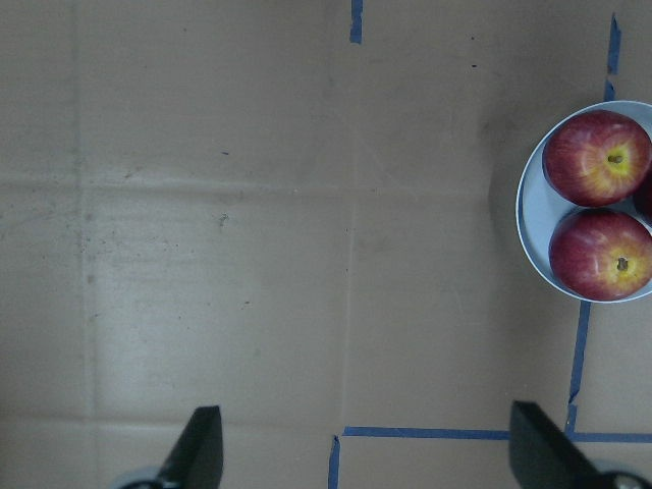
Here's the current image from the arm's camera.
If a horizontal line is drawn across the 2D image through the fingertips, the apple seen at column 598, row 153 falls above it.
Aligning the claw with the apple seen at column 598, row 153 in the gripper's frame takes 20 cm to the right and 11 cm up.
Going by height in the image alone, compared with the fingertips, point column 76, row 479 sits lower.
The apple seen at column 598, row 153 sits 31 cm from the gripper's fingertips.
